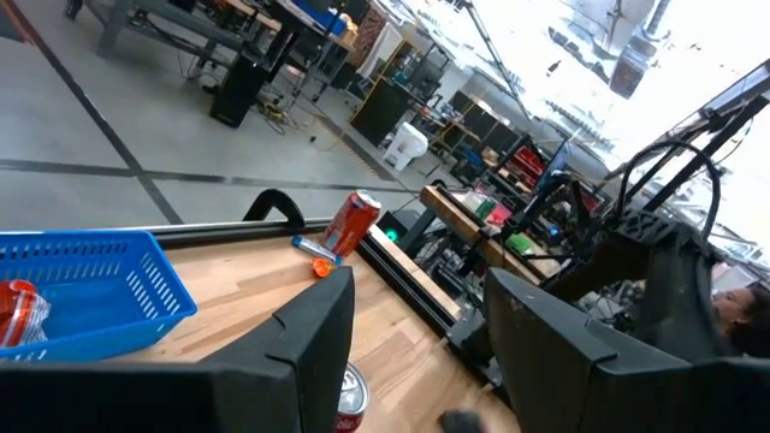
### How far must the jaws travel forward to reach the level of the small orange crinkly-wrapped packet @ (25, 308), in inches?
6.1 in.

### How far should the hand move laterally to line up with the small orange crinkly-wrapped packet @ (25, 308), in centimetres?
28.4 cm to the left.

